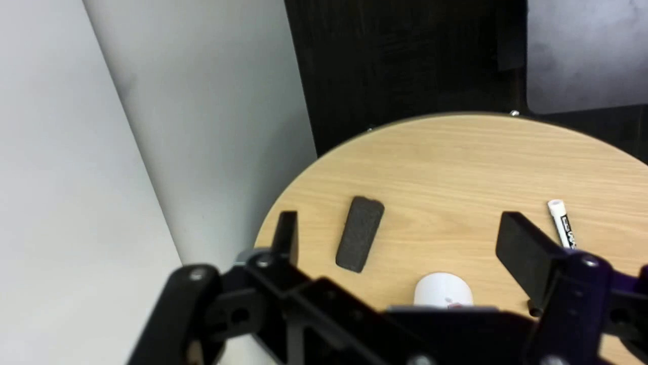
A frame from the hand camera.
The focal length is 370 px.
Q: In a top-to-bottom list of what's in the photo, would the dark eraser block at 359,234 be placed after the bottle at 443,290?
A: no
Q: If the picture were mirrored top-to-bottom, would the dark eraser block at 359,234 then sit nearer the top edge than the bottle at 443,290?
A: no
